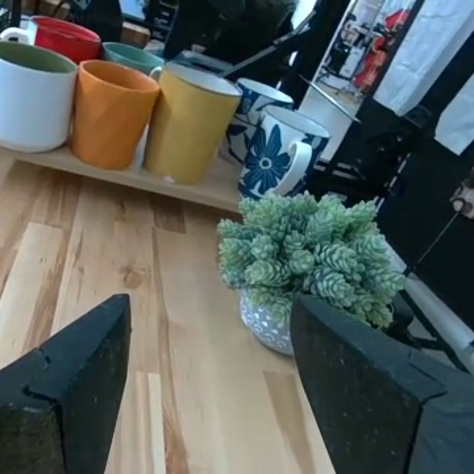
[request] Relative to the gripper, how far over to the left or right is the blue-flowered mug located at 290,138 in millimeters? A rough figure will do.
[reply] right 113 millimeters
[request] In the end effector frame, what up/down move lines me up with the yellow mug located at 199,96 in millimeters? A rough figure will do.
[reply] up 45 millimeters
[request] From the wrist camera view, how far is the wooden board located at 215,192 from the fingertips in millimeters? A rough figure will do.
[reply] 427 millimeters
[request] Question for the scene: gripper goes 700 millimeters ahead in its facing direction — is the blue-flowered mug located at 290,138 still beyond it?
[reply] nope
[request] By how much should the gripper move forward to bring its tips level with the yellow mug located at 199,96 in millimeters? A rough figure will do.
[reply] 369 millimeters
